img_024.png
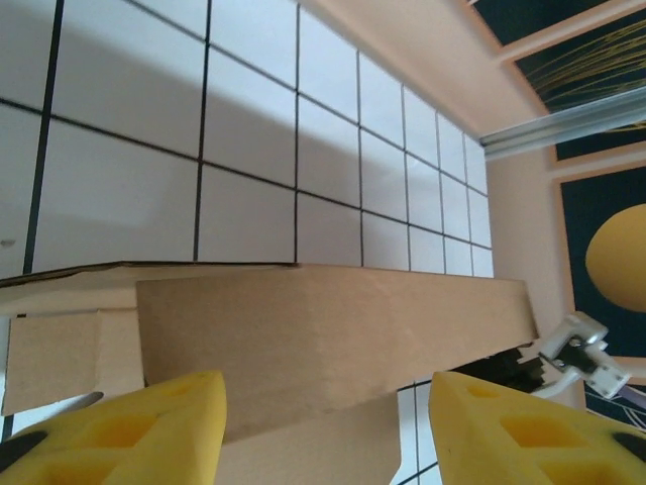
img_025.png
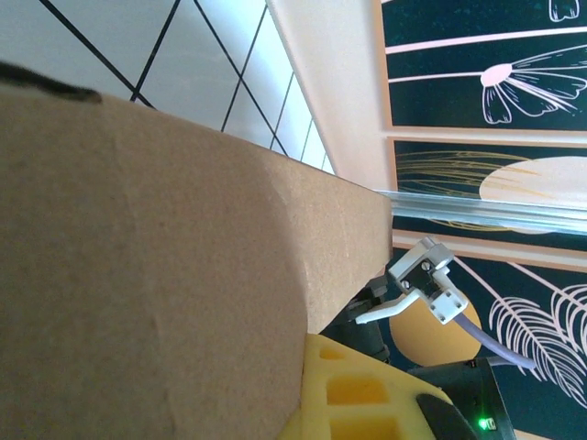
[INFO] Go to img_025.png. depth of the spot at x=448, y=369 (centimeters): 25
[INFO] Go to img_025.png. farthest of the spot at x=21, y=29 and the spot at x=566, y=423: spot at x=566, y=423
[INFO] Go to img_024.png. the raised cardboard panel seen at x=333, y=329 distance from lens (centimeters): 14
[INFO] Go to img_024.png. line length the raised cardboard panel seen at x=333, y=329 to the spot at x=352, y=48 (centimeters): 42
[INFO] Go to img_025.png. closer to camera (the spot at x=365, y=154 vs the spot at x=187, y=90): spot at x=187, y=90
